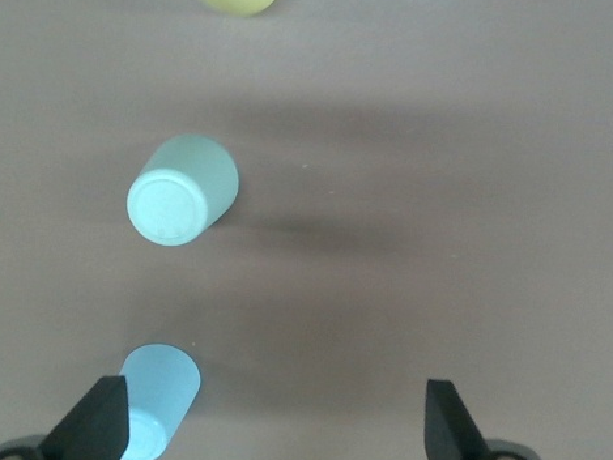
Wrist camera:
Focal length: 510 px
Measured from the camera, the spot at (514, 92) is 40 centimeters away.
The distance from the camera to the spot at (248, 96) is 40 centimeters.
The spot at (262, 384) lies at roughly 50 centimeters from the camera.
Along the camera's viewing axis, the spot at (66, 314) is 48 centimeters out.
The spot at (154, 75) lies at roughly 40 centimeters from the camera.
